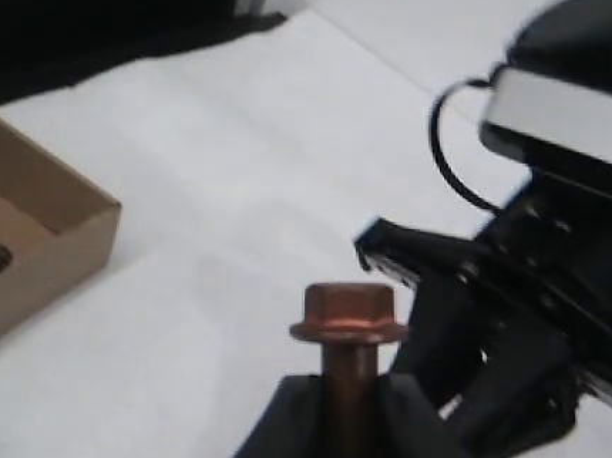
Q1. What's the camera's distance to the spot at pixel <540, 204>? Roughly is fine.
A1. 258 mm

Q2. What's the camera's distance to the spot at pixel <409, 181>? Roughly is fine.
A2. 640 mm

Q3. What's the camera's distance to the spot at pixel <394, 53>? Roughly is fine.
A3. 815 mm

Q4. What's the camera's distance to the spot at pixel <36, 140>? Roughly is fine.
A4. 502 mm

Q5. What's the camera's distance to the spot at pixel <212, 280>? Roughly is fine.
A5. 459 mm

Q6. What's the camera's distance to the spot at pixel <34, 171>? Roughly is fine.
A6. 426 mm

Q7. I want to know how far the spot at pixel <60, 164> is from the camera. Roughly is fine.
A7. 416 mm

